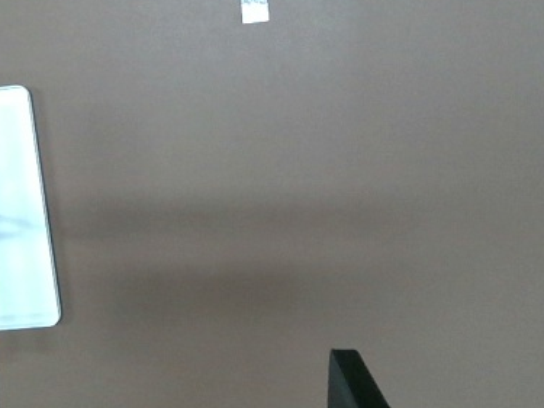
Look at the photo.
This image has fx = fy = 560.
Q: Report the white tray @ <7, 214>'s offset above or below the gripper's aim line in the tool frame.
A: down 3.6 centimeters
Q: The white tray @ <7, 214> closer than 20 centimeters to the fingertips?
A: no
